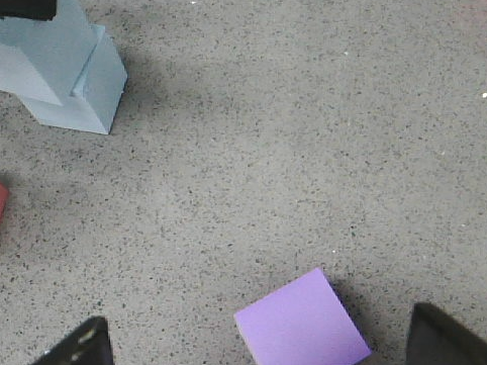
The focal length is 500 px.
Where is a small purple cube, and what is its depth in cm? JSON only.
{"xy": [302, 339], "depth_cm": 29.4}
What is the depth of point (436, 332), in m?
0.099
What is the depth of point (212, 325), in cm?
35.7
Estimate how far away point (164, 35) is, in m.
0.451
